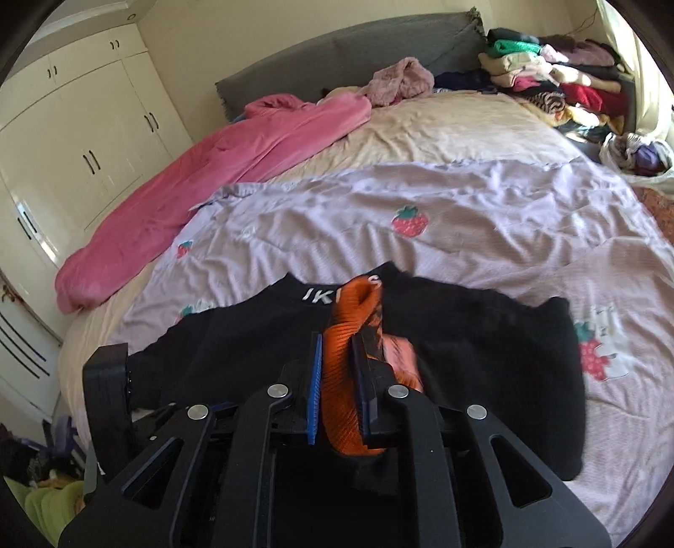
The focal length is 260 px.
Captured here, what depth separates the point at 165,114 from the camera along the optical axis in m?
1.878

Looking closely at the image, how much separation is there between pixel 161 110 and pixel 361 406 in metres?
3.083

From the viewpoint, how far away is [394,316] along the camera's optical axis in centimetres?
26.0

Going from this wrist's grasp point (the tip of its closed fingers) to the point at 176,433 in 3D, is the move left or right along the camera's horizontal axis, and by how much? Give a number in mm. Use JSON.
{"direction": "left", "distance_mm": 43}

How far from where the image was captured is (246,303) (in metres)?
0.348

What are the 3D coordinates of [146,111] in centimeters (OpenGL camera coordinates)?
(-187.3, 163.9, -164.4)

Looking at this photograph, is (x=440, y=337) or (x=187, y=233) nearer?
(x=440, y=337)

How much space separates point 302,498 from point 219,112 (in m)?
2.795

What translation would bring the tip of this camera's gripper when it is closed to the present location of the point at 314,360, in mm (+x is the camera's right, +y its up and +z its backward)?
(-9, 6, 39)

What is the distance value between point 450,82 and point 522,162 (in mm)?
1290

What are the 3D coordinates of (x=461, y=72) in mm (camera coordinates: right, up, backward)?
(826, 1336, -1139)

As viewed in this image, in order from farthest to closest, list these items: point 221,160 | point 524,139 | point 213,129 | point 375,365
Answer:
1. point 213,129
2. point 221,160
3. point 524,139
4. point 375,365

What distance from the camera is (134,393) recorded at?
0.925 ft

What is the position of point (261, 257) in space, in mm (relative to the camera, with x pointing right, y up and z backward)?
(-122, 32, -419)

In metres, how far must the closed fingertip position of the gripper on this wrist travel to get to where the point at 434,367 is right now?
0.126

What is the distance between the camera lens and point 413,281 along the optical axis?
28.2cm

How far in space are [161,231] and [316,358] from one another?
88.5 centimetres

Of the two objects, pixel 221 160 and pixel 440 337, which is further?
pixel 221 160

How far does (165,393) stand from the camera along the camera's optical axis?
0.259m

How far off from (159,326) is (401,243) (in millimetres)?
448

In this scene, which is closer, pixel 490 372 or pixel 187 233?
pixel 490 372

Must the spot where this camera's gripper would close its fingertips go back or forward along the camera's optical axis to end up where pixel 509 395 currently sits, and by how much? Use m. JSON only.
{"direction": "forward", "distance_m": 0.033}

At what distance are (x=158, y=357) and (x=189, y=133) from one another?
2.861m

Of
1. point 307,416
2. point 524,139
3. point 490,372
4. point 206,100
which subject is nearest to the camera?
point 307,416

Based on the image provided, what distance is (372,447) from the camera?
62 mm

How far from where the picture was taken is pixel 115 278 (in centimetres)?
68.1

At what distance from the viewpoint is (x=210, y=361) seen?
281mm
